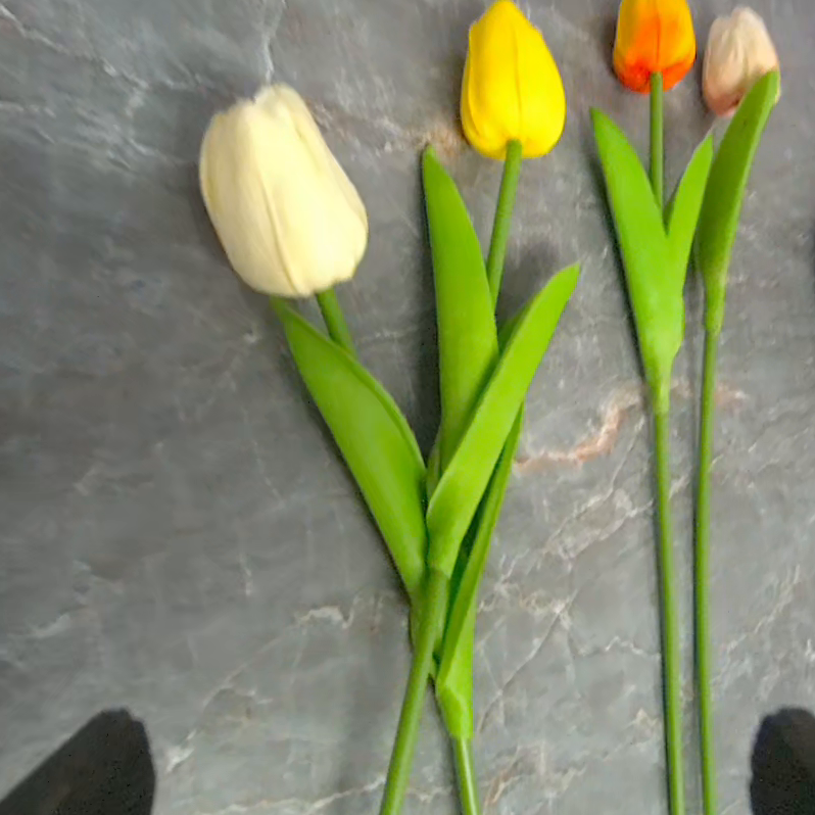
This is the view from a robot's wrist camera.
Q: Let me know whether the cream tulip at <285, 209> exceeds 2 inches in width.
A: No
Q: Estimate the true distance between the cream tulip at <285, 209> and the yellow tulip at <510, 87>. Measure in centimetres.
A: 9.4 centimetres
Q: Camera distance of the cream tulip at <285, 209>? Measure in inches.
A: 6.0 inches
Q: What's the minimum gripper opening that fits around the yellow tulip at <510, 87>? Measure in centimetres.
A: 3.1 centimetres
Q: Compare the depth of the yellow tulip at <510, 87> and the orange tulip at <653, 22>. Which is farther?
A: The orange tulip
